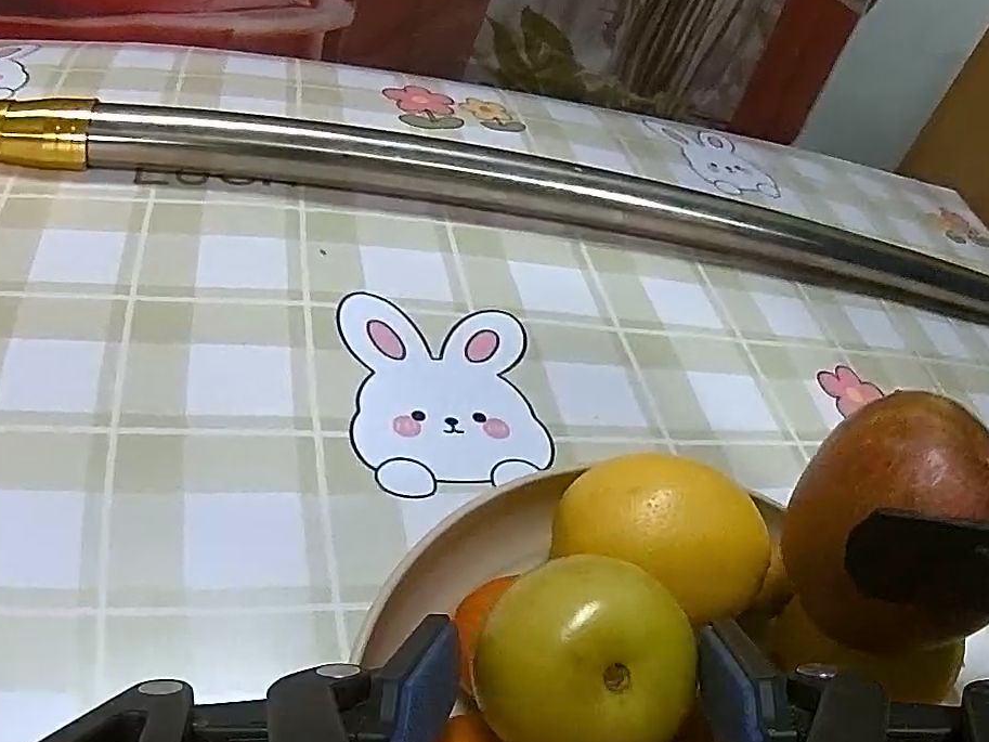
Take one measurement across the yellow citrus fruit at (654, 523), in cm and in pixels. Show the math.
Physical span ~ 6.1 cm
Endpoints: (571, 483), (767, 577)
Span in pixels = sqrt((767 - 571)**2 + (577 - 483)**2) = 217 px
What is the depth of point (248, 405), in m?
0.247
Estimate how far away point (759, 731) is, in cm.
10.6
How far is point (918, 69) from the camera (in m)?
1.141
